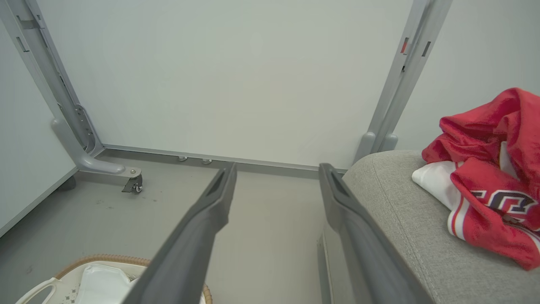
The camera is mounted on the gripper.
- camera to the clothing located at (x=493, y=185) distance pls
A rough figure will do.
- ~20 centimeters
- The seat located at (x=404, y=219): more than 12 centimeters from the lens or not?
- yep
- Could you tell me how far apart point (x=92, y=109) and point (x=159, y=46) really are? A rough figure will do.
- ~36 centimeters
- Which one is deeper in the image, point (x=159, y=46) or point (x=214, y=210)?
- point (x=159, y=46)
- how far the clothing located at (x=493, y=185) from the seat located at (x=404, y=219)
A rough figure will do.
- ~10 centimeters
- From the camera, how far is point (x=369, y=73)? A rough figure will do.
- ~55 centimeters
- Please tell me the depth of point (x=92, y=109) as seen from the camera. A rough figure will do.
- ~69 centimeters
